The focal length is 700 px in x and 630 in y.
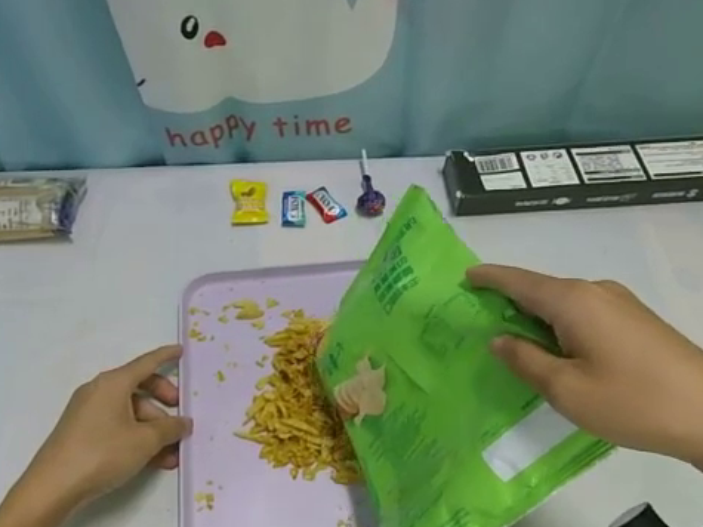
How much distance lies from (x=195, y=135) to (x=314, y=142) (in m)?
0.12

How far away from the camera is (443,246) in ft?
1.41

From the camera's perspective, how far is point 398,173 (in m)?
0.73

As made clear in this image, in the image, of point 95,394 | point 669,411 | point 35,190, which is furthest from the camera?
point 35,190

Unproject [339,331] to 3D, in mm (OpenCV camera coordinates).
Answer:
(-9, 52, 482)

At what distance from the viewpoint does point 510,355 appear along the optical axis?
13.43 inches

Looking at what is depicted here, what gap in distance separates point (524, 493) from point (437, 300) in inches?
4.86

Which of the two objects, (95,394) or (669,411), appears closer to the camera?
(669,411)

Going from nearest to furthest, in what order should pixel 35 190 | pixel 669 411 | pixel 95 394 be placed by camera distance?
pixel 669 411 → pixel 95 394 → pixel 35 190

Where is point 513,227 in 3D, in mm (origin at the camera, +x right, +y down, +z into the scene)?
(156, -39, 686)

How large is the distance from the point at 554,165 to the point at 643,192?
0.09 metres

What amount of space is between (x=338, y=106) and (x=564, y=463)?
1.439 feet

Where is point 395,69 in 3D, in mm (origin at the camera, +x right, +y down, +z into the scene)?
(39, -190, 627)

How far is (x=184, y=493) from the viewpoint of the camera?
1.617 feet

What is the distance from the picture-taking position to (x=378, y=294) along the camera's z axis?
44.6cm

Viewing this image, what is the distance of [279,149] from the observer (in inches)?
27.70

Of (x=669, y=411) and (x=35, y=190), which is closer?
(x=669, y=411)

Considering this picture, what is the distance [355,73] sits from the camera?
62.7 centimetres

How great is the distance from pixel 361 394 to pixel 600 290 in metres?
0.19

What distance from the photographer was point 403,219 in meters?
0.48

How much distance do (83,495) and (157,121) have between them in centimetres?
37.4

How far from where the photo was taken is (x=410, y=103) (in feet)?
2.19
